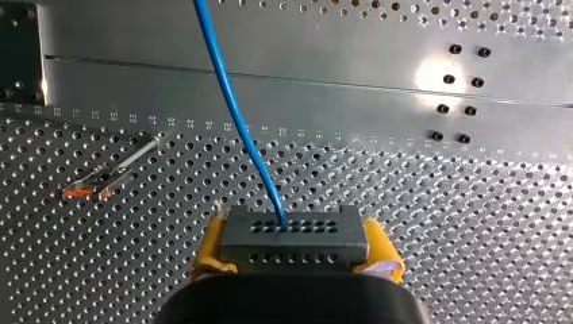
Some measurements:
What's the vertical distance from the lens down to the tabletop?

43.3 centimetres

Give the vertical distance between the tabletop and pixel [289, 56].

0.0 centimetres

